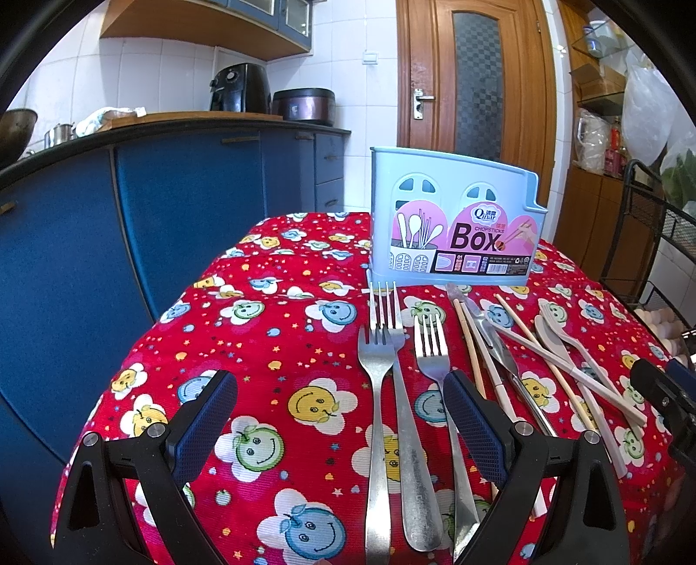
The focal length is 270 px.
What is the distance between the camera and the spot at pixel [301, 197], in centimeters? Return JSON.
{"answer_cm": 100.0}
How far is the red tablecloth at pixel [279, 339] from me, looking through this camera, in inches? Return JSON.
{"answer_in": 7.5}
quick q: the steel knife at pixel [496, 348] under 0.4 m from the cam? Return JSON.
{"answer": true}
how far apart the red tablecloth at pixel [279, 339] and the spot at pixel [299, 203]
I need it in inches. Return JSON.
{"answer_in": 36.0}
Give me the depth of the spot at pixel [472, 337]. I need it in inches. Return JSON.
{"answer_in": 7.4}
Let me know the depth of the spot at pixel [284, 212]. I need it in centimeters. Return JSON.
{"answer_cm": 91.0}
